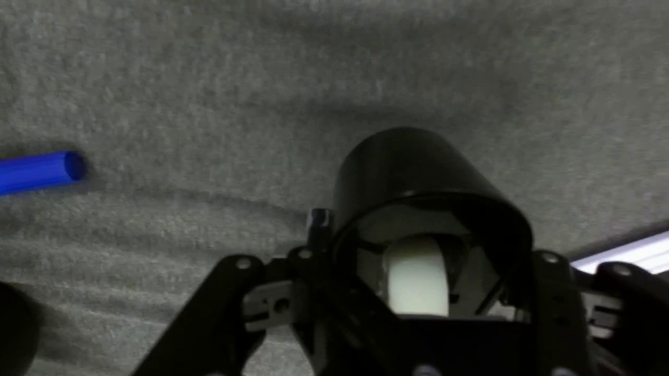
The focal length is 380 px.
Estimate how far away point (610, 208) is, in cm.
24.3
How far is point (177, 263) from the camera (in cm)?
23.5
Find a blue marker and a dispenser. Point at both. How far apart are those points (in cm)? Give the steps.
Blue marker: pixel (36, 172), depth: about 18.8 cm
Dispenser: pixel (407, 162), depth: about 14.5 cm
Gap in the image plane: about 17.4 cm
Depth gap = 18.8 - 14.5 = 4.3 cm
Distance = sqrt(gap in the image plane^2 + depth gap^2) = sqrt(17.4^2 + 4.3^2) = 17.9 cm
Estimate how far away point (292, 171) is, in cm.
21.5
